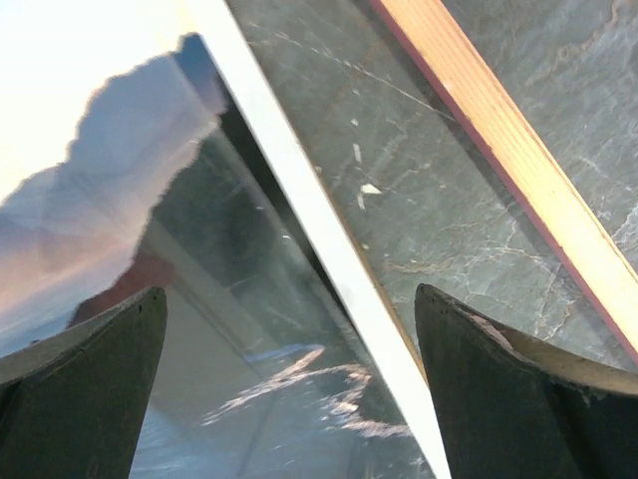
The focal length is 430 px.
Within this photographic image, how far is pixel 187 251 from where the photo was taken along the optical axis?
21.1 centimetres

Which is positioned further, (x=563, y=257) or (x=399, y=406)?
(x=399, y=406)

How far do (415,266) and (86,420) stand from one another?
0.491 feet

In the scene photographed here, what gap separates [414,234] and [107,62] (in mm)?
162

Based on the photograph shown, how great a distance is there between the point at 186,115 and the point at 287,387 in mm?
143

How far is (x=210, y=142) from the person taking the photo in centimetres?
19.6

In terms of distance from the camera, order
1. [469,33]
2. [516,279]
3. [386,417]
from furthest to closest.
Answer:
[386,417]
[516,279]
[469,33]

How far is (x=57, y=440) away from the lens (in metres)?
0.08

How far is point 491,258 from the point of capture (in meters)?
0.20

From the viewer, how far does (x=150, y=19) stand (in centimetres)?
18.6

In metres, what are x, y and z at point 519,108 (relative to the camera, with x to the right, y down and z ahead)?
(0.082, -0.054, 0.182)

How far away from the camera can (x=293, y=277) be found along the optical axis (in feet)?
0.68

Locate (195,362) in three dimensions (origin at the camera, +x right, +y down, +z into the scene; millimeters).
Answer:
(-66, 66, 226)

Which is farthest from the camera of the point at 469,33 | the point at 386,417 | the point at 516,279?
the point at 386,417

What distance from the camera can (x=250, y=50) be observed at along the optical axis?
187mm

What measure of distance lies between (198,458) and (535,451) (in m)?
0.21

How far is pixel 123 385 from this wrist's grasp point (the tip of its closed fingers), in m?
0.06

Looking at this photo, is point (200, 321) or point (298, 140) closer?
point (298, 140)

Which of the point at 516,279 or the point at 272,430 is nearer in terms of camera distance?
the point at 516,279

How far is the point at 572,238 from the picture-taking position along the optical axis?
191mm

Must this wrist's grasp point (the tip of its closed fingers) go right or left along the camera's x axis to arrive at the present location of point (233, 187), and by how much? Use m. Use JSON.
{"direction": "left", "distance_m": 0.029}

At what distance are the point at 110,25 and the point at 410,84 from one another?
5.38 inches

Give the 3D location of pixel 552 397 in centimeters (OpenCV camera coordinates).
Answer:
(3.8, 2.6, 7.2)

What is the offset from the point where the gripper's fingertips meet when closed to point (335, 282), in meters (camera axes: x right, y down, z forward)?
(0.018, 0.001, 0.056)

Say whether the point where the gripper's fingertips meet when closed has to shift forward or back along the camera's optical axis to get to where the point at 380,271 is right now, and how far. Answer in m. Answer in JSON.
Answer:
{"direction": "forward", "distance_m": 0.055}

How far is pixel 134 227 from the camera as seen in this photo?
211 millimetres

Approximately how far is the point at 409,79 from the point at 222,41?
0.269 feet
